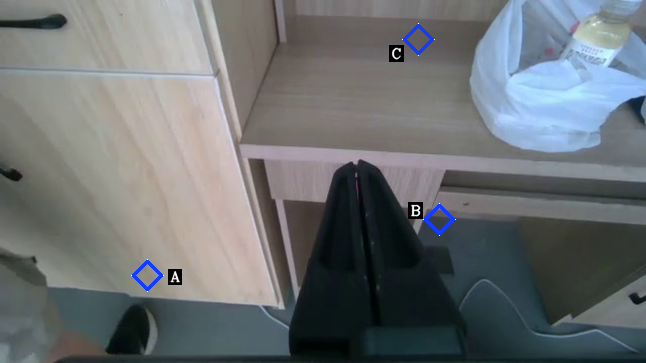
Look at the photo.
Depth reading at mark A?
0.798 meters

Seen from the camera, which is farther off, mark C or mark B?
mark B

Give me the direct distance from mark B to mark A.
0.912 meters

